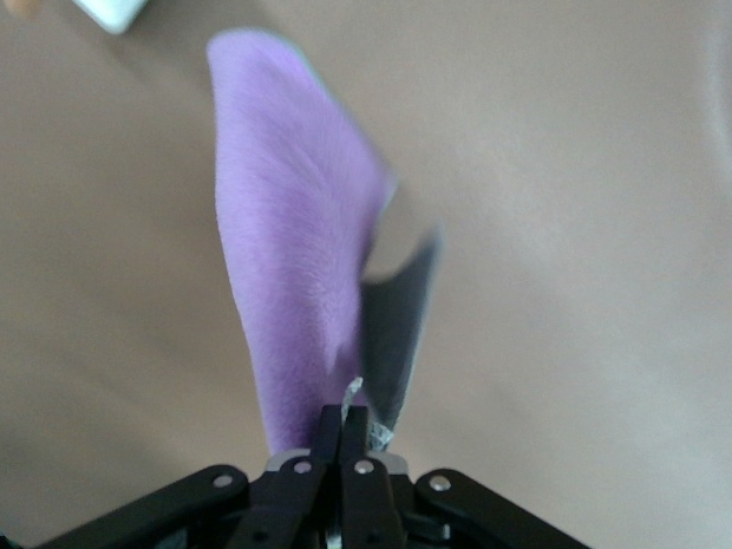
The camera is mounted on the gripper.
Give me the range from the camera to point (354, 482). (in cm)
Around 11.2 centimeters
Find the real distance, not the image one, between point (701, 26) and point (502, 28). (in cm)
Around 17.6 centimeters
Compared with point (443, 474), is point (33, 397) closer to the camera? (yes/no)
No
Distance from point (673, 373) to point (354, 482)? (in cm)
Around 64.6 centimeters
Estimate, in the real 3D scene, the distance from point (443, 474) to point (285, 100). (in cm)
Around 17.9 centimeters
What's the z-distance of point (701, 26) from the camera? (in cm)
Around 39.0 centimeters
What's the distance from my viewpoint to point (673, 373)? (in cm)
Around 60.1 centimeters
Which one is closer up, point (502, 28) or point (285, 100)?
Point (285, 100)
